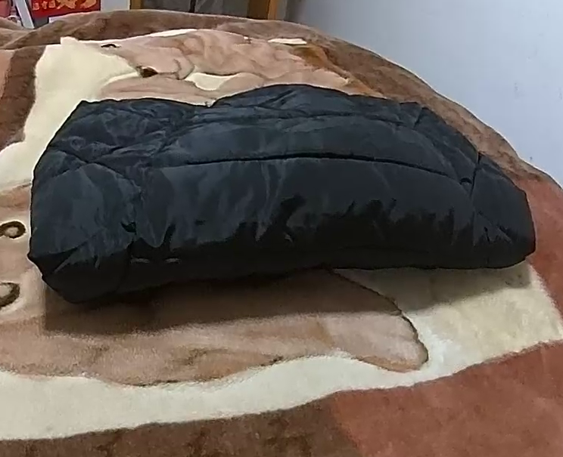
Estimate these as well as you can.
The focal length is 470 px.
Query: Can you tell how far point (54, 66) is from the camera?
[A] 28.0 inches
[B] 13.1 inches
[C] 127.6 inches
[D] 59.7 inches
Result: A
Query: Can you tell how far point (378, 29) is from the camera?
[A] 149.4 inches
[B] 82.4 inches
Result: B
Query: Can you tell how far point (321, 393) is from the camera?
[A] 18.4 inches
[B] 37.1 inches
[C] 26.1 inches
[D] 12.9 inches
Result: D
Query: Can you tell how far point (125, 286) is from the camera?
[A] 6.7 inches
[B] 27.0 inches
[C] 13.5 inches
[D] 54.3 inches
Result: C
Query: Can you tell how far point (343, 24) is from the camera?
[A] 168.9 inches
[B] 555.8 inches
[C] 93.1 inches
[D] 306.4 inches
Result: C
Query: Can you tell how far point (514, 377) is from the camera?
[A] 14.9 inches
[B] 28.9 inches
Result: A
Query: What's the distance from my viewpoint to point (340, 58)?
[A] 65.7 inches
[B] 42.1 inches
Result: B
